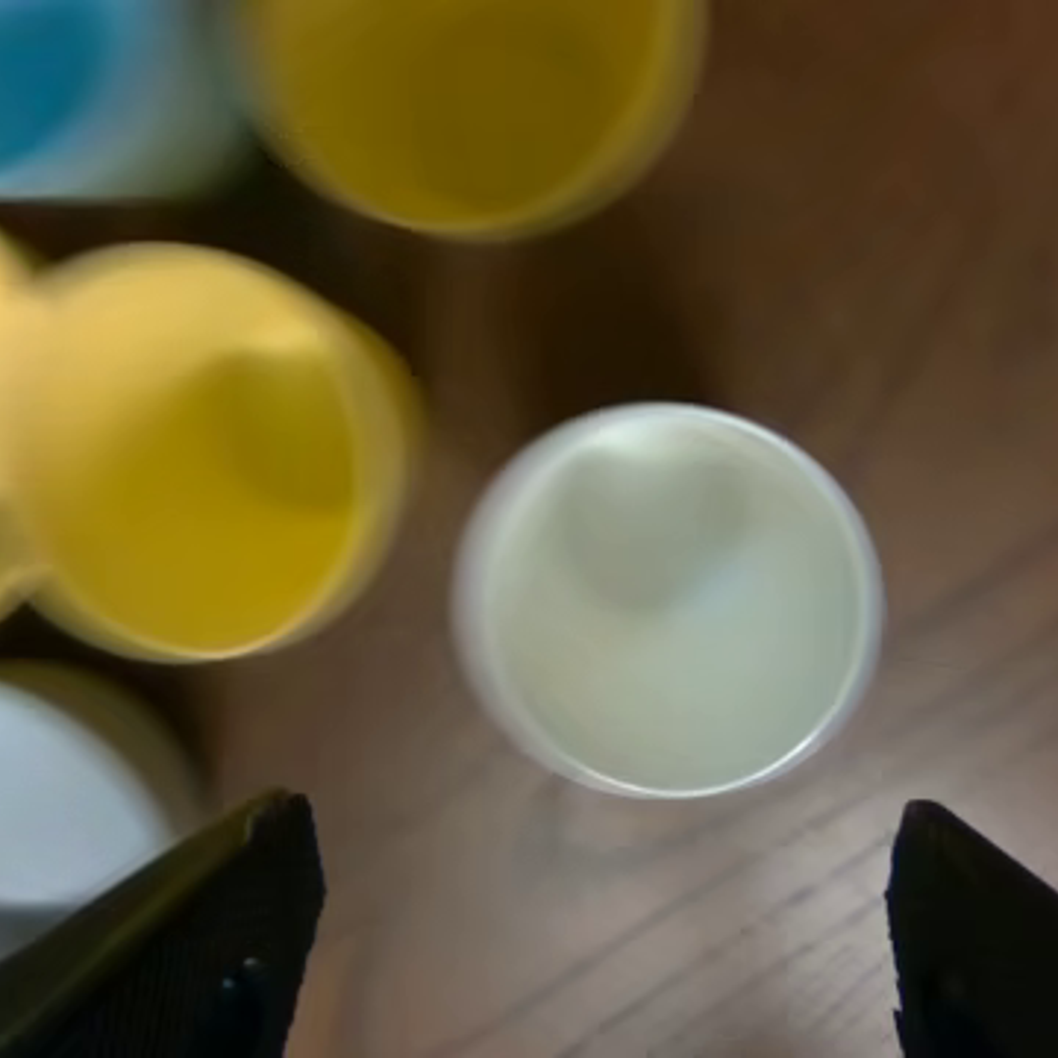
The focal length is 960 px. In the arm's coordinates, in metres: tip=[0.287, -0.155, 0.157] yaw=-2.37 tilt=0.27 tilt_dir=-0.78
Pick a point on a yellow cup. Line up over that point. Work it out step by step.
Yellow cup: pixel (471, 116)
Spot straight below the gripper: (597, 555)
Error right in the picture ≈ -0.031 m
Error up in the picture ≈ 0.111 m
Picture right, in the arm's axes = (cos(yaw), sin(yaw)) = (cos(-2.37), sin(-2.37)) = (-0.717, -0.697)
Picture up, in the arm's axes = (-sin(yaw), cos(yaw)) = (0.697, -0.717)
Move = error right * picture right + error up * picture up = -0.031 * (-0.717, -0.697) + 0.111 * (0.697, -0.717) = (0.100, -0.058) m
Target = tip + move = (0.287, -0.155) + (0.100, -0.058) = (0.387, -0.213) m
Distance to move = sqrt(0.100^2 + (-0.058)^2) = 0.116 m
Lined up before the move (within 0.02 m)? 0.116 >= 0.02, so no
